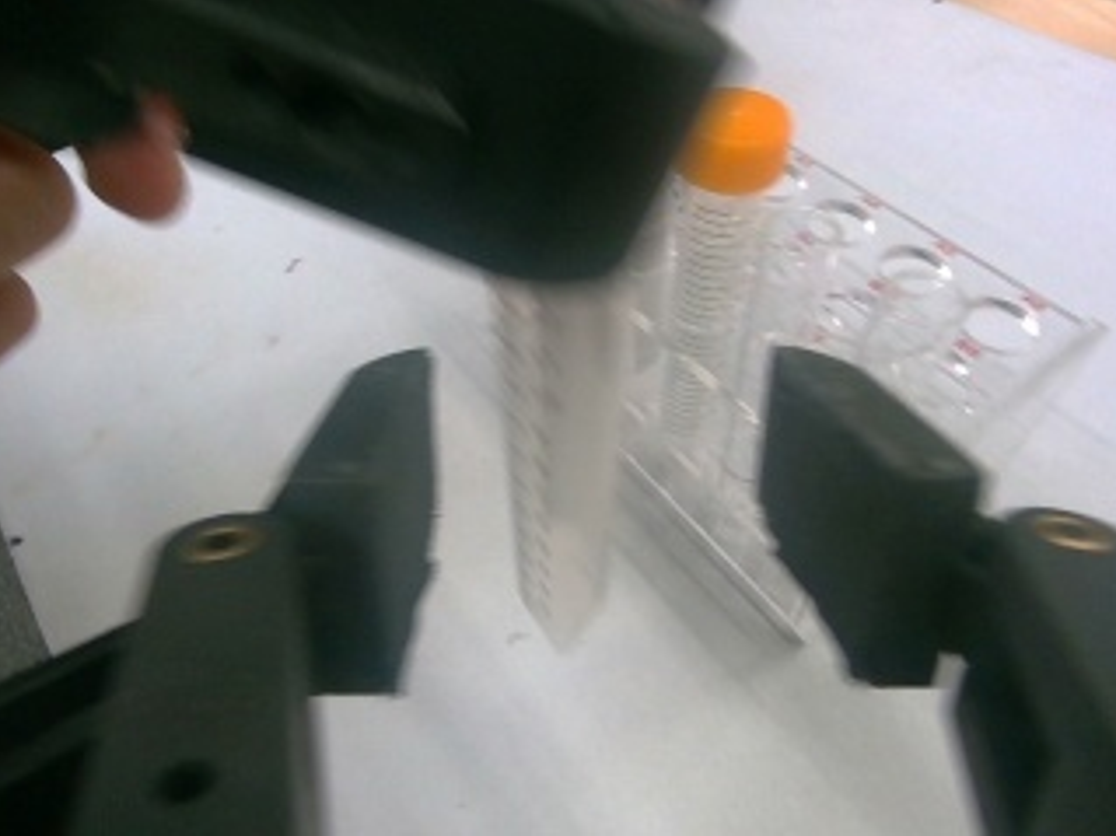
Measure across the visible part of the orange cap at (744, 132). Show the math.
Physical span ≈ 2.0 cm
Endpoints: (721, 191), (760, 94)
Span in pixels = √((760 − 721)² + (191 − 94)²) = 105 px
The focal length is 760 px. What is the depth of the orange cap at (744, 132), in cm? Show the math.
Distance from the camera = focal length × physical span / span in pixels = 760 × 2.0 / 105 = 14.5 cm
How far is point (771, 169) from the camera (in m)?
0.143
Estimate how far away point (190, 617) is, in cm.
6.3
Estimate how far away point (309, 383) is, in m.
0.271
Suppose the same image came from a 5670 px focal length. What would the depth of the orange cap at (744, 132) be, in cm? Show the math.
Distance from the camera = focal length × physical span / span in pixels = 5670 × 2.0 / 105 = 108.0 cm
